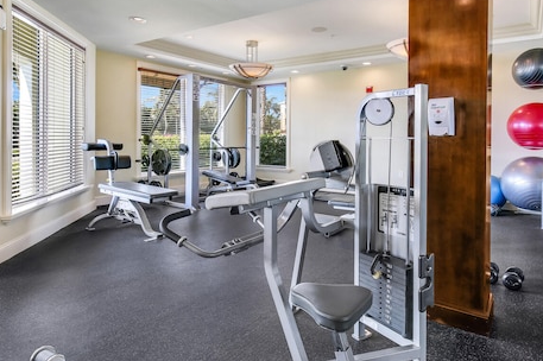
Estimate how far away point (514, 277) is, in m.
2.632
